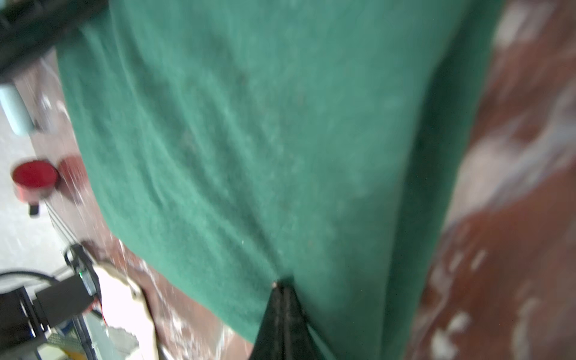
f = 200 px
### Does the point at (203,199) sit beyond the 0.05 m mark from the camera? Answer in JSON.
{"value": true}

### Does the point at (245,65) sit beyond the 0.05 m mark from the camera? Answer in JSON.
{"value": true}

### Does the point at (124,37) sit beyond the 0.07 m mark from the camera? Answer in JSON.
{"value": true}

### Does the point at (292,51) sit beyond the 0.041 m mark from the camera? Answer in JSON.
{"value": true}

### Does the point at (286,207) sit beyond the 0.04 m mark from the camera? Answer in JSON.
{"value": true}

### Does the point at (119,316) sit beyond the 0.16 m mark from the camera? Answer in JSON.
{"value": true}

